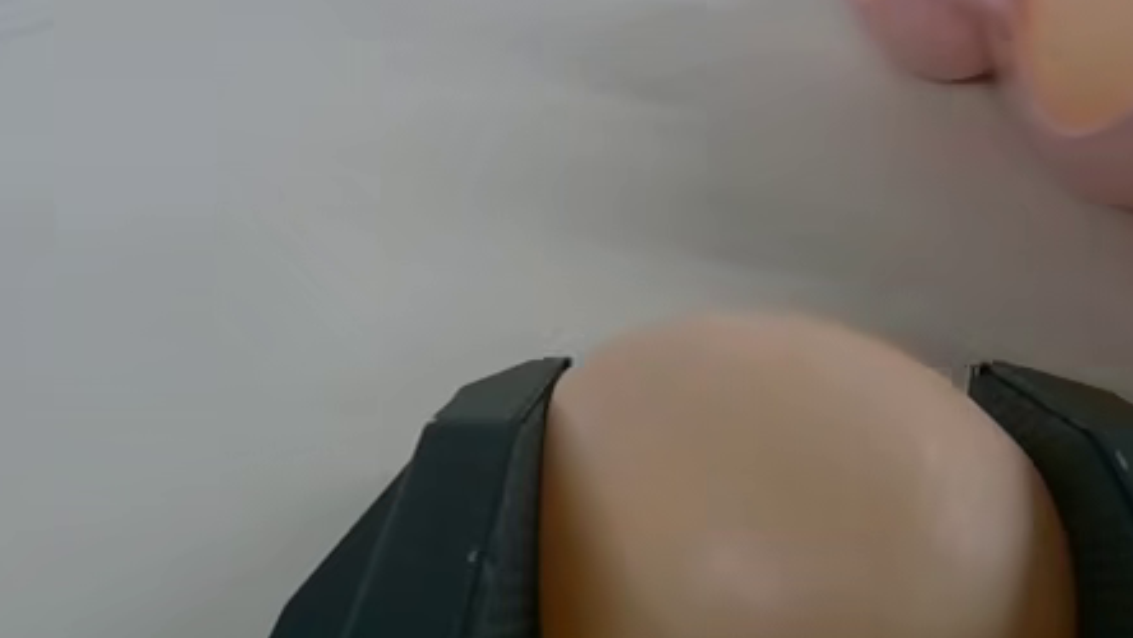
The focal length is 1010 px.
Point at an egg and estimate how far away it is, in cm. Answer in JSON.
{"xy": [812, 593], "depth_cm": 7.0}
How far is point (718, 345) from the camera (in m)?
0.09
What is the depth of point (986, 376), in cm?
9.7
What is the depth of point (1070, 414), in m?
0.08
